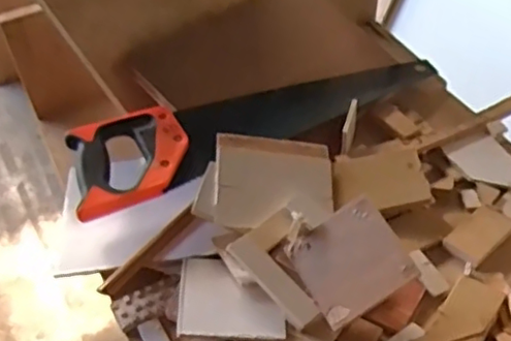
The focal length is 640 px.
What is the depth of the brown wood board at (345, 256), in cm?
62.8
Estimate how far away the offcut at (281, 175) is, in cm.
70.6
